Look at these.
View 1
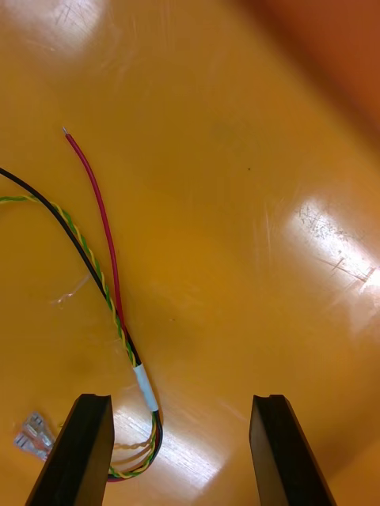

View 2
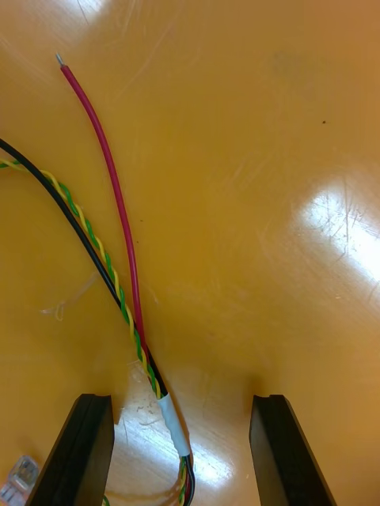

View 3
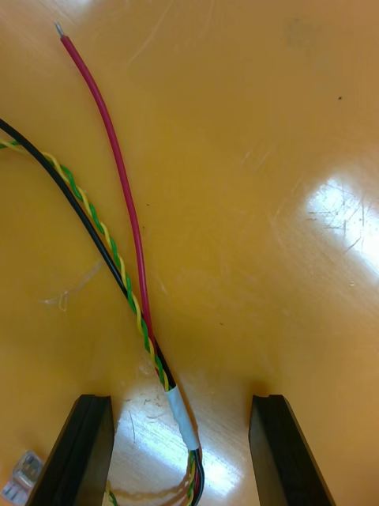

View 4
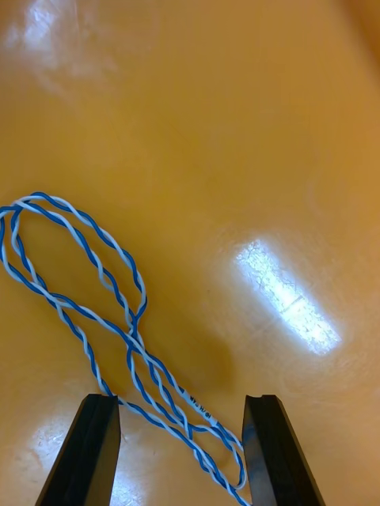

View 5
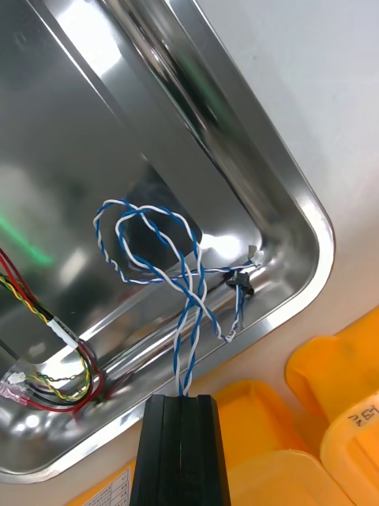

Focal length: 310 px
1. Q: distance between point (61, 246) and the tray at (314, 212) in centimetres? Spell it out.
fourteen centimetres
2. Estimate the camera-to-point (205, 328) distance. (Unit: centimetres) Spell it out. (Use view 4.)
eleven centimetres
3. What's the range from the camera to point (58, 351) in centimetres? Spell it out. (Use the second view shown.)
ten centimetres
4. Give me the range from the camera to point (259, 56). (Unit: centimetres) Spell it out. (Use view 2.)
eight centimetres
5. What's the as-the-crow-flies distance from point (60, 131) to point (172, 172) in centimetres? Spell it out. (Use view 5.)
six centimetres
